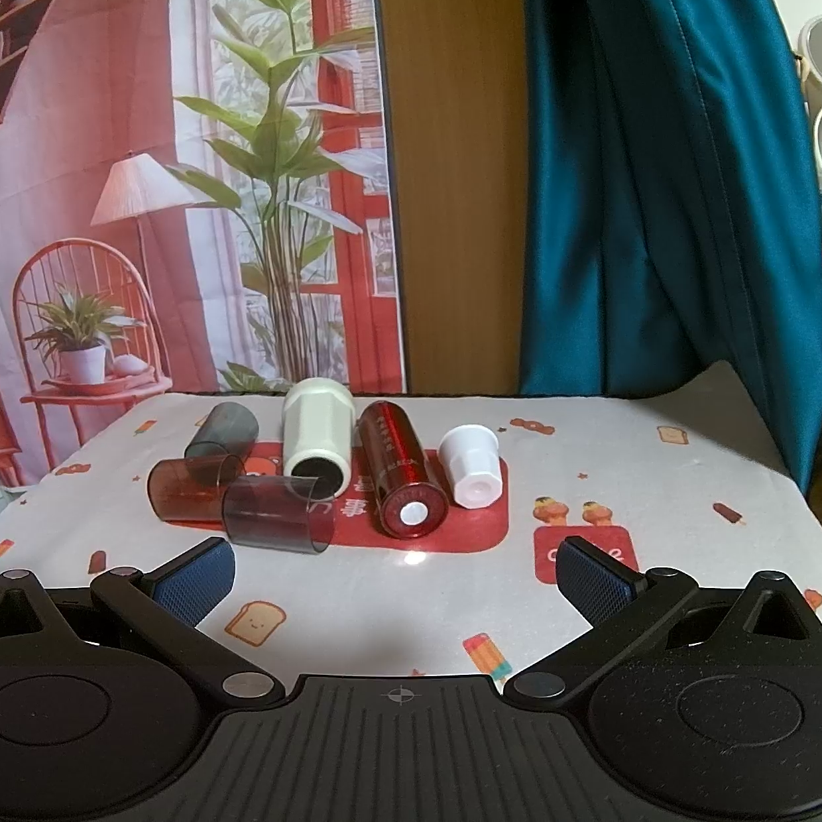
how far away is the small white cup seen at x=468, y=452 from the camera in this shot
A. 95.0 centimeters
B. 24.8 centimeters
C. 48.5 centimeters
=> C.
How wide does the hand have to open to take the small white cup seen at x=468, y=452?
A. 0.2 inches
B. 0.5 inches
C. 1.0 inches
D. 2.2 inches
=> D.
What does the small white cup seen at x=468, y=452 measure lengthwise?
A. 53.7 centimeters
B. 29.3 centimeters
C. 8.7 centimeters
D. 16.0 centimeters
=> C.
